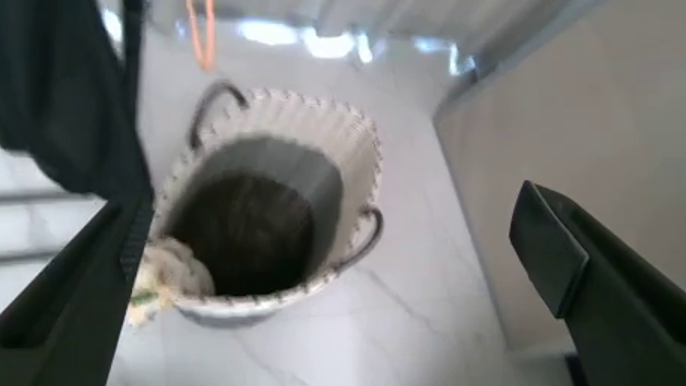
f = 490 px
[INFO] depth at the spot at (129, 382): 1.002 m
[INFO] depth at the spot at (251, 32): 1.482 m
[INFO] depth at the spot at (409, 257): 1.425 m
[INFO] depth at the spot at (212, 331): 1.112 m
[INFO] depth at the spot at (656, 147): 1.131 m
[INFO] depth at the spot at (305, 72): 1.515 m
